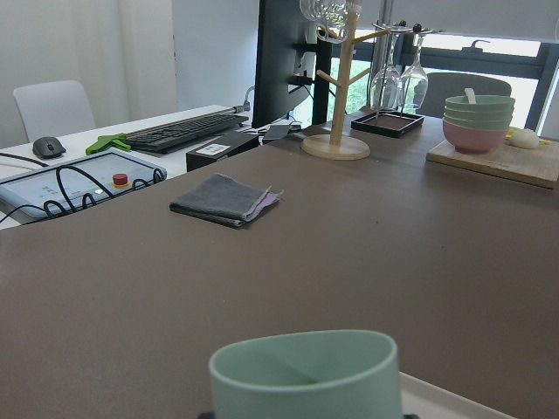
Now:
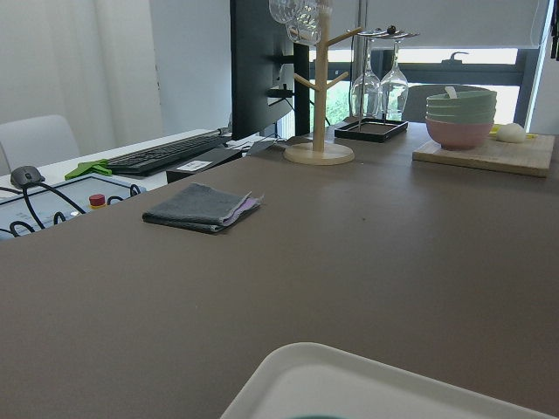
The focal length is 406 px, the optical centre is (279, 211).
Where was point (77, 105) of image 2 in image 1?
[92, 69]
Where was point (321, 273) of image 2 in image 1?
[337, 276]
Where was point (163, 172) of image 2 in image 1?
[182, 152]
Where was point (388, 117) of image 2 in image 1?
[405, 110]
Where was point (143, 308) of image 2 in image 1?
[176, 300]
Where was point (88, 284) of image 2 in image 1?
[125, 272]
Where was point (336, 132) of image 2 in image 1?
[353, 123]
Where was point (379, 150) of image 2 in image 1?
[394, 146]
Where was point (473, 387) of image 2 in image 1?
[467, 395]
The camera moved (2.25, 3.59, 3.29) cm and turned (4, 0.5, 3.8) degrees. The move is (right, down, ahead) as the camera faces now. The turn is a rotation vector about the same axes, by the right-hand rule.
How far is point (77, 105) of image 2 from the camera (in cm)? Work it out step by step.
Same point in image 1: (92, 69)
Lens distortion: small
With the camera's turn undone = (92, 69) rotated by (-4, -0.5, -3.8) degrees = (84, 112)
Shift in x = 84 - 77 = 7 px, too small to triangulate
Depth by eye ≈ 239.5 cm
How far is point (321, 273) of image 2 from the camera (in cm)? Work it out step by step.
Same point in image 1: (337, 276)
Lens distortion: small
With the camera's turn undone = (337, 276) rotated by (-4, -0.5, -3.8) degrees = (339, 301)
Shift in y = 301 - 273 = 28 px
Pixels from centre = 301 - 211 = 90 px
Depth = (focal length * move down - pixels from centre * move ahead) / shift = (406 * 3.59 - 90 * 3.29) / 28 = (1457.54 - 296.1) / 28 = 1161.44 / 28 = 41.5 cm
